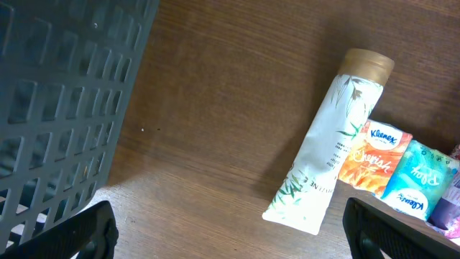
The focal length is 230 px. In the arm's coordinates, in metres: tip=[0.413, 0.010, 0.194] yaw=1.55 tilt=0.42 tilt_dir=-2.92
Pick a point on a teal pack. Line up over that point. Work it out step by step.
Teal pack: at (427, 169)
Going straight down, the gripper lands at: (247, 149)
Offset right in the picture ≈ 0.191 m
Offset up in the picture ≈ -0.014 m
Picture right, in the arm's axes = (cos(yaw), sin(yaw)) = (cos(1.55), sin(1.55)) = (0.021, 1.000)
Picture up, in the arm's axes = (-sin(yaw), cos(yaw)) = (-1.000, 0.021)
Move = offset right × picture right + offset up × picture up = 0.191 × (0.021, 1.000) + (-0.014) × (-1.000, 0.021) = (0.018, 0.191) m
New position = tip + move = (0.413, 0.010) + (0.018, 0.191) = (0.431, 0.201) m
Distance to move = √(0.018² + 0.191²) = 0.192 m
Lined up before the move (within 0.02 m)? 0.192 ≥ 0.02, so no
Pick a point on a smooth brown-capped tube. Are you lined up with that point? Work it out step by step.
Smooth brown-capped tube: at (366, 64)
Going straight down, the gripper lands at: (247, 149)
Offset right in the picture ≈ 0.120 m
Offset up in the picture ≈ 0.093 m
Picture right, in the arm's axes = (cos(yaw), sin(yaw)) = (cos(1.55), sin(1.55)) = (0.021, 1.000)
Picture up, in the arm's axes = (-sin(yaw), cos(yaw)) = (-1.000, 0.021)
Move = offset right × picture right + offset up × picture up = 0.120 × (0.021, 1.000) + 0.093 × (-1.000, 0.021) = (-0.090, 0.122) m
New position = tip + move = (0.413, 0.010) + (-0.090, 0.122) = (0.323, 0.132) m
Distance to move = √((-0.090)² + 0.122²) = 0.152 m
Lined up (within 0.02 m)? 0.152 ≥ 0.02, so no
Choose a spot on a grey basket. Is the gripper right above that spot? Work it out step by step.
Grey basket: at (74, 40)
Going straight down, the gripper lands at: (247, 149)
Offset right in the picture ≈ -0.117 m
Offset up in the picture ≈ 0.093 m
Picture right, in the arm's axes = (cos(yaw), sin(yaw)) = (cos(1.55), sin(1.55)) = (0.021, 1.000)
Picture up, in the arm's axes = (-sin(yaw), cos(yaw)) = (-1.000, 0.021)
Move = offset right × picture right + offset up × picture up = -0.117 × (0.021, 1.000) + 0.093 × (-1.000, 0.021) = (-0.095, -0.115) m
New position = tip + move = (0.413, 0.010) + (-0.095, -0.115) = (0.318, -0.105) m
Distance to move = √((-0.095)² + (-0.115)²) = 0.149 m
Lined up (within 0.02 m)? 0.149 ≥ 0.02, so no
